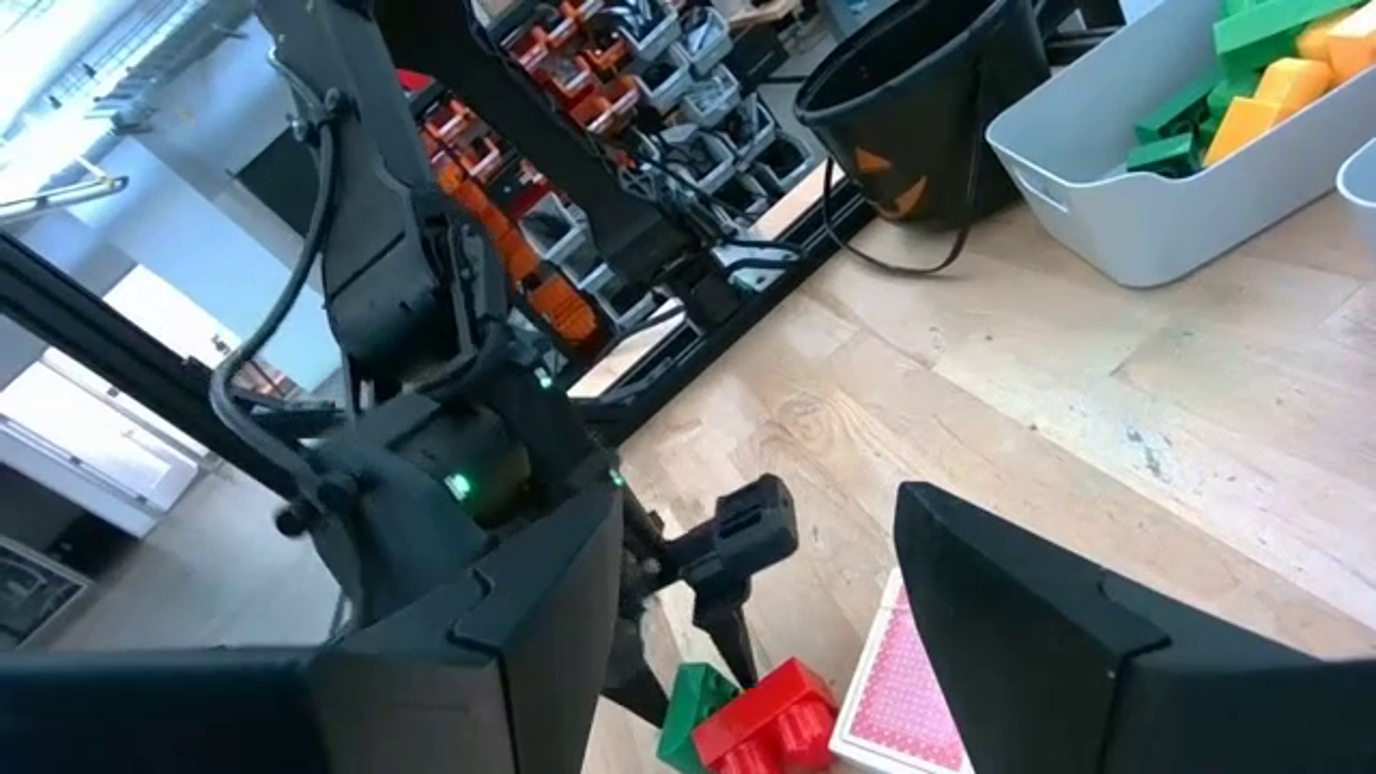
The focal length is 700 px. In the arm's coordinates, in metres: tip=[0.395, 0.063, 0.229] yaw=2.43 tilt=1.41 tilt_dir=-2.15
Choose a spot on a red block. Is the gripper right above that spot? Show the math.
Red block: pixel (766, 732)
Where the gripper would land: below the picture
Error right in the picture ≈ -0.128 m
Error up in the picture ≈ 0.100 m
Picture right, in the arm's axes = (cos(yaw), sin(yaw)) = (cos(2.43), sin(2.43)) = (-0.757, 0.653)
Picture up, in the arm's axes = (-sin(yaw), cos(yaw)) = (-0.653, -0.757)
Move = error right × picture right + error up × picture up = -0.128 × (-0.757, 0.653) + 0.100 × (-0.653, -0.757) = (0.032, -0.159) m
New position = tip + move = (0.395, 0.063) + (0.032, -0.159) = (0.427, -0.096) m
Length of the move = √(0.032² + (-0.159)²) = 0.162 m
Lined up (within 0.02 m)? 0.162 ≥ 0.02, so no
